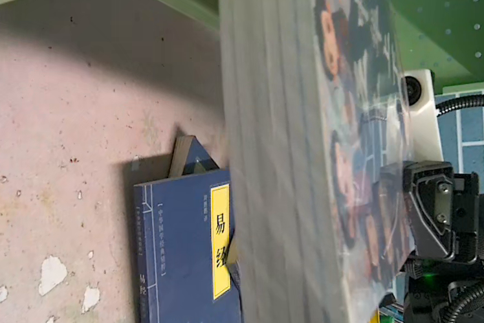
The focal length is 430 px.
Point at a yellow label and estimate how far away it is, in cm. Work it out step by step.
Location: (219, 195)
Opposite edges: (219, 186), (222, 294)
Size in the image = √((222 - 219)² + (294 - 186)²) = 108 px
Physical size ≈ 9.0 cm
Distance from the camera = focal length × physical size / size in the image = 430 × 9.0 / 108 = 35.8 cm
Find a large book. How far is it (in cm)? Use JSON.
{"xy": [189, 294], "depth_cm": 34.0}
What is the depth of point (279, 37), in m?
0.104
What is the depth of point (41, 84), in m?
0.244
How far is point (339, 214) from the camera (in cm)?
10.1
